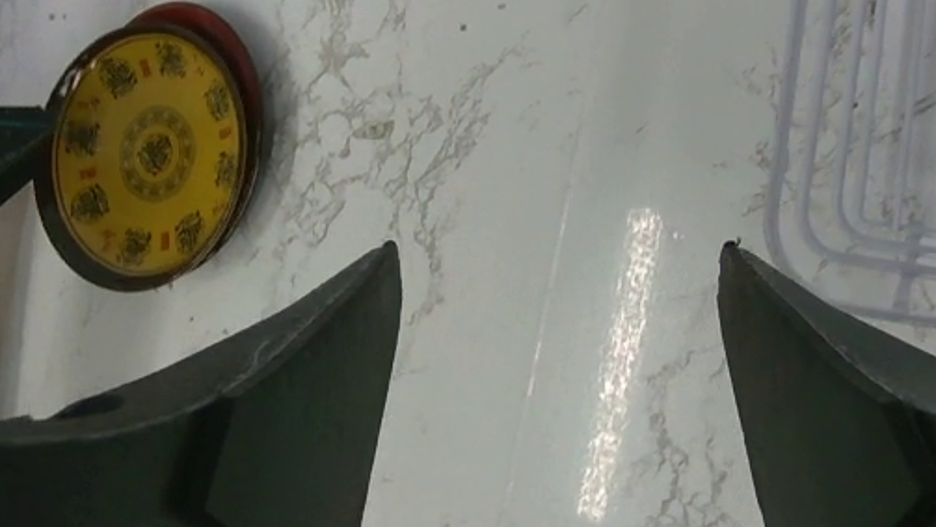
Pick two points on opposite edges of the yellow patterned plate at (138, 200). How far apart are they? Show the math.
True span ~ 14.9 cm
Opposite edges: (125, 289), (169, 24)
Apparent span = sqrt((169 - 125)**2 + (289 - 24)**2) = 269 px
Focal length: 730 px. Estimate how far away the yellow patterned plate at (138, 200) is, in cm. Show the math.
Depth = focal length * true span / apparent span = 730 * 14.9 / 269 = 40.4 cm
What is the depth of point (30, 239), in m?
0.491
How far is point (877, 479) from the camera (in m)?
0.075
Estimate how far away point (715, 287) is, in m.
0.294
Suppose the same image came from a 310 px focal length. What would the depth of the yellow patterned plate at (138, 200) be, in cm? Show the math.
Depth = focal length * true span / apparent span = 310 * 14.9 / 269 = 17.2 cm
